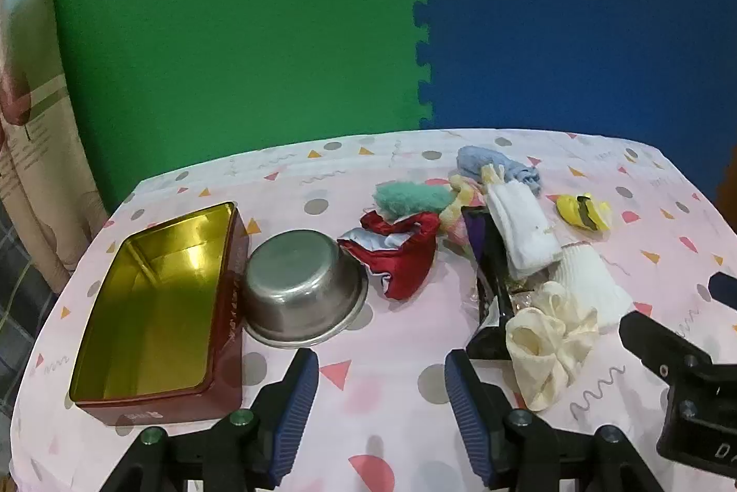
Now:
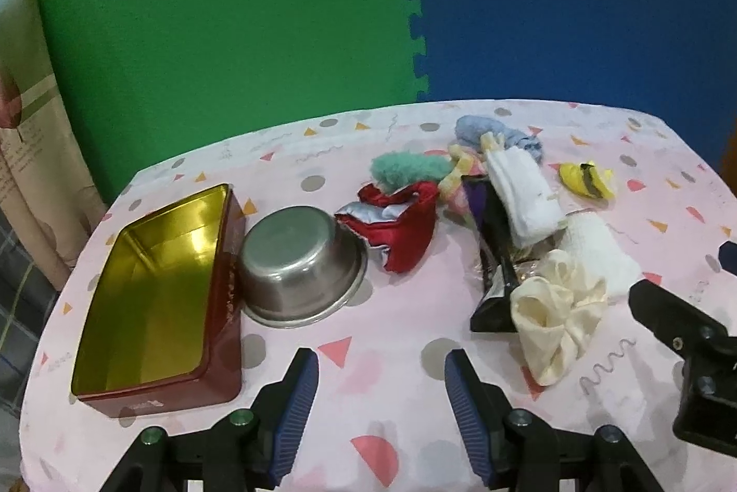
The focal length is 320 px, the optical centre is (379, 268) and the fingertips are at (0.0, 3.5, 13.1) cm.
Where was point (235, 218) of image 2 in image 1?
[239, 236]
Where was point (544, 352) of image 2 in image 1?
[536, 380]
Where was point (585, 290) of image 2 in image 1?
[577, 320]
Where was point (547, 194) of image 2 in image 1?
[543, 227]
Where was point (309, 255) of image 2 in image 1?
[313, 278]
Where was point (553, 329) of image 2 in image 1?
[545, 358]
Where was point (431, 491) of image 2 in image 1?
out of view
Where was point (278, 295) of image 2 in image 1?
[280, 316]
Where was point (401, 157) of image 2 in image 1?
[404, 186]
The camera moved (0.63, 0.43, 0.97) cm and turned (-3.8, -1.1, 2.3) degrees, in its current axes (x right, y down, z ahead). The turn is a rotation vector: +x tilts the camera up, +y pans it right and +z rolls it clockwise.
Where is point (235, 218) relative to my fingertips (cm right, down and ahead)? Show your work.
Match in image 1: (239, 236)
Lens distortion: small
With the camera's turn undone = (239, 236) rotated by (3.8, 1.1, -2.3) degrees = (244, 220)
Parallax in x = 244 − 235 = 9 px, too small to triangulate
Depth ≈ 31.6 cm
Right of the camera ≈ -15.5 cm
Down from the camera ≈ -5.4 cm
From the fingertips = (right, down, depth) − fingertips = (-15.5, -5.4, 31.6) − (0.0, 3.5, 13.1) = (-15.5, -8.9, 18.5) cm
Between the fingers? no
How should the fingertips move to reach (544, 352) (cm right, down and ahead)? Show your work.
Match in image 1: (536, 380)
Lens distortion: too large to triangulate
Depth ≈ 16.9 cm
Right of the camera ≈ 9.9 cm
Down from the camera ≈ 5.1 cm
From the fingertips = (right, down, depth) − fingertips = (9.9, 5.1, 16.9) − (0.0, 3.5, 13.1) = (9.9, 1.6, 3.8) cm
Between the fingers? no
